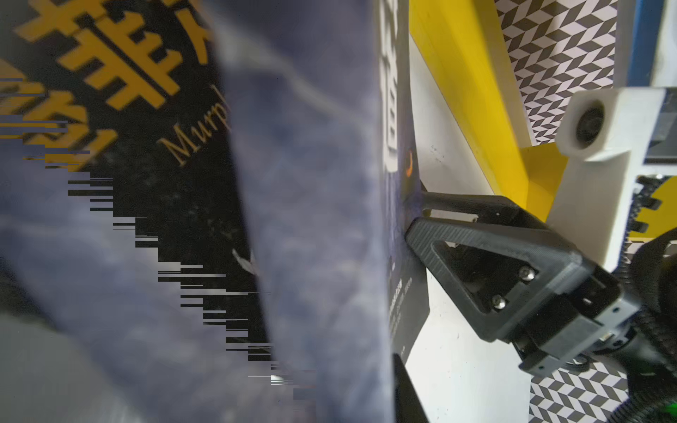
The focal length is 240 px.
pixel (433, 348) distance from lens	26 cm.
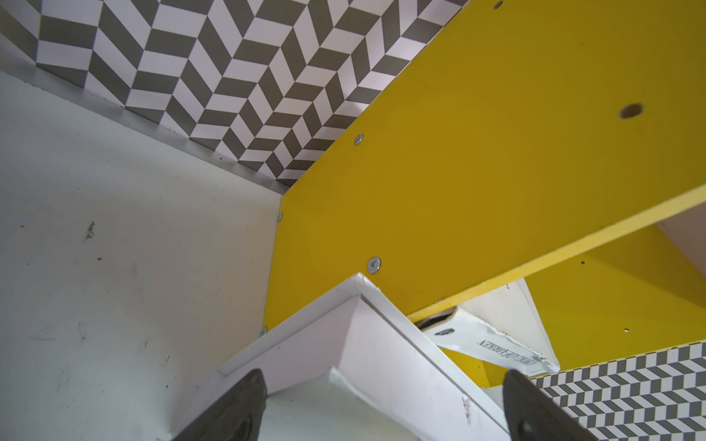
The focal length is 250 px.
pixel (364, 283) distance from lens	10 cm.
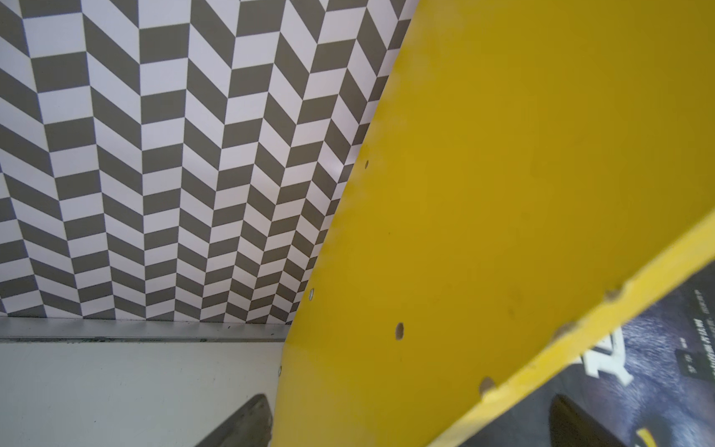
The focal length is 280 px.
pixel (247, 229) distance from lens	31 cm.
